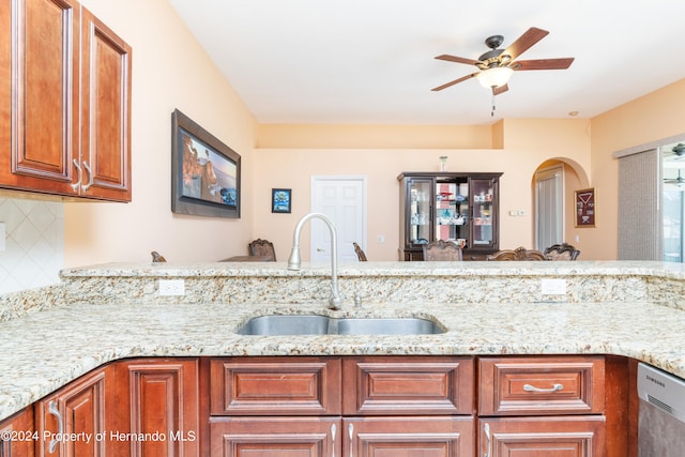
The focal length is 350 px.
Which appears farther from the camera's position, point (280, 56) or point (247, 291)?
point (280, 56)

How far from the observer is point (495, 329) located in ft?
3.86

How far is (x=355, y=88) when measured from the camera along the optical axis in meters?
3.94

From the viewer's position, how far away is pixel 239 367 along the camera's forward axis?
3.35 ft

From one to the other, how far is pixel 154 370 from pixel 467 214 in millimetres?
4388

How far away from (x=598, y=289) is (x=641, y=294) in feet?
0.62

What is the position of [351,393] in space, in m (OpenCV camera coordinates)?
(0.03, 0.48, 1.04)

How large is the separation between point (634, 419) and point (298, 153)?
4602 millimetres

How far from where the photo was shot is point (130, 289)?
154 centimetres

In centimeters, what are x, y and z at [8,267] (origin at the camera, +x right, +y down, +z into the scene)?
(-121, 14, 128)

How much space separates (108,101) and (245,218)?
340 centimetres

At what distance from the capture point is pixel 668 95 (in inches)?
153

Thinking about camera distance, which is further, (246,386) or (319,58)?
(319,58)

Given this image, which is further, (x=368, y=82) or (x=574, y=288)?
(x=368, y=82)

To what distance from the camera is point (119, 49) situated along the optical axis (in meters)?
1.32

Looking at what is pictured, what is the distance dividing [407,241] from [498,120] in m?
2.29

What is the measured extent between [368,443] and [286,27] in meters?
2.86

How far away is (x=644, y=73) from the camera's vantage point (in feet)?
11.8

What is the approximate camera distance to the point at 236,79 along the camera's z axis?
3.73 m

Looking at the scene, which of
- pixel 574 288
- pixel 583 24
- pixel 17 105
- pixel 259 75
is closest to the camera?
pixel 17 105

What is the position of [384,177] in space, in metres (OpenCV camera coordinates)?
(0.61, -0.74, 5.07)

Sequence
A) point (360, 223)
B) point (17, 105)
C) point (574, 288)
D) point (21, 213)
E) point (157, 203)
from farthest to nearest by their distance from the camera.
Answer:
1. point (360, 223)
2. point (157, 203)
3. point (574, 288)
4. point (21, 213)
5. point (17, 105)

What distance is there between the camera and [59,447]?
83 centimetres
